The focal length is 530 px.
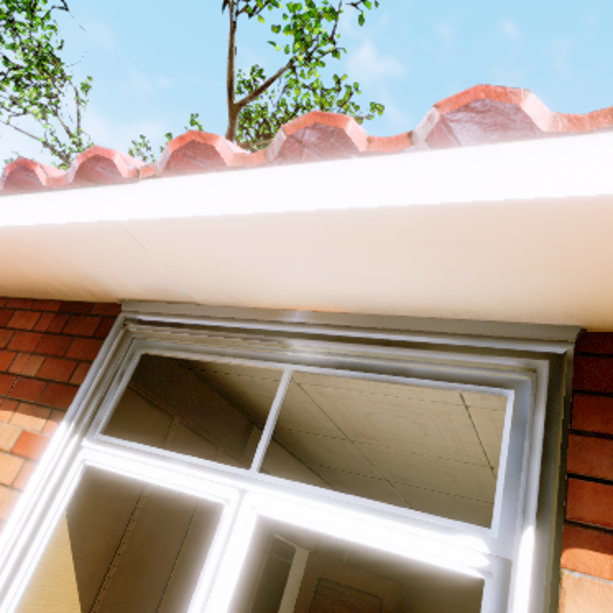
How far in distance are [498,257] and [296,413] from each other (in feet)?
8.29

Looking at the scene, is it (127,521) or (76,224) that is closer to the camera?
(76,224)

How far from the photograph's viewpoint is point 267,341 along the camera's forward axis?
2131 millimetres

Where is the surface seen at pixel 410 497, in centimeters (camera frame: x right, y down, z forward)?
(97, 179, 502)

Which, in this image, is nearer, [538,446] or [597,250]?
[597,250]

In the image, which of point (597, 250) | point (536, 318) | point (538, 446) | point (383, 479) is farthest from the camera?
point (383, 479)

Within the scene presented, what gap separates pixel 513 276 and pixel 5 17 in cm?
1520

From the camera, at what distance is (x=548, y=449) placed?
5.01ft

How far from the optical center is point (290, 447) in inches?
188

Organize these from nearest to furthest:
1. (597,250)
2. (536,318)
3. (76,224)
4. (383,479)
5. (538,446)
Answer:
(597,250) → (538,446) → (536,318) → (76,224) → (383,479)

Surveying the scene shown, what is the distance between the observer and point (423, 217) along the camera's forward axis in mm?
1429

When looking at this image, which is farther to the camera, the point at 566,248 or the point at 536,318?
the point at 536,318

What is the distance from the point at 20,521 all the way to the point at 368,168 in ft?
6.36

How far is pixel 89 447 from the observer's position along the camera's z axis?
228 centimetres

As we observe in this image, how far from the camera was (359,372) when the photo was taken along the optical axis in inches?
77.2

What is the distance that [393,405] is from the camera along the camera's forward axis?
3.03 metres

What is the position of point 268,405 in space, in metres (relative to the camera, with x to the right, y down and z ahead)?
(-0.27, 0.70, 3.80)

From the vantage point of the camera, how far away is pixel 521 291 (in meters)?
1.59

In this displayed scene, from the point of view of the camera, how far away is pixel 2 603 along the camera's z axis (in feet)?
6.60

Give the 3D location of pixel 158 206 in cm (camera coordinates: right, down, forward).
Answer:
(-53, -36, 188)

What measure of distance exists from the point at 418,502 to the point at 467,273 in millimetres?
4072

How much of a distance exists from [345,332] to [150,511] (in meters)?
1.66

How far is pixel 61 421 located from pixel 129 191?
1.12 m
